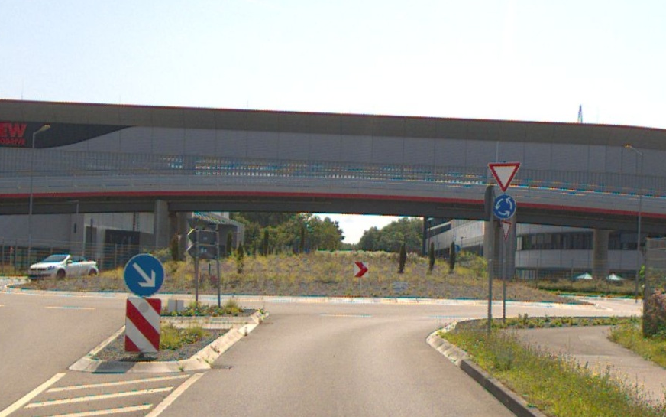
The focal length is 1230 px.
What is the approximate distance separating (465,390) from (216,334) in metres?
9.70

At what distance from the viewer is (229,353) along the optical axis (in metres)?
20.3

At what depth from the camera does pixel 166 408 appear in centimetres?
1282

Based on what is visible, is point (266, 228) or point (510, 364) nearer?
point (510, 364)

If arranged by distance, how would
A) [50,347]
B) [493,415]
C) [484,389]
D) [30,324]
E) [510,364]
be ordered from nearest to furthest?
[493,415], [484,389], [510,364], [50,347], [30,324]

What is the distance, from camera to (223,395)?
14.3 metres

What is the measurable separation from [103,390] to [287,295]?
90.3 feet

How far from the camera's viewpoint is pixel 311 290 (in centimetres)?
4432

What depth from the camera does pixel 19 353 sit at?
20166 millimetres

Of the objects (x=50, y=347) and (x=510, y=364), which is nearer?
(x=510, y=364)

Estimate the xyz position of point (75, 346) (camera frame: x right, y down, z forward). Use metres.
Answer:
(-4.51, 2.32, 21.63)

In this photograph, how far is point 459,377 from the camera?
1665cm

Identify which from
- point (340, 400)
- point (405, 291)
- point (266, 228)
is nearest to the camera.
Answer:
point (340, 400)

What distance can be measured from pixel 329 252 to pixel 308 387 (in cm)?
4283

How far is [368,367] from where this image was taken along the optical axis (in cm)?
1804

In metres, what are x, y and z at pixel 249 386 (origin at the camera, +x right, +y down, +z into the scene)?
(-1.03, 2.10, 15.23)

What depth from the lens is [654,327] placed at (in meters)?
25.6

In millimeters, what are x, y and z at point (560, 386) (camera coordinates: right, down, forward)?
(2568, 1903, 13755)

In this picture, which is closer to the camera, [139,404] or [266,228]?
[139,404]

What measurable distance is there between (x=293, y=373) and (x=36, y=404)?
4.62 meters

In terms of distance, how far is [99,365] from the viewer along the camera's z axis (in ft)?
56.3

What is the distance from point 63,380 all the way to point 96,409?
135 inches

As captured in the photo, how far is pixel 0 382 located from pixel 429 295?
29.5m
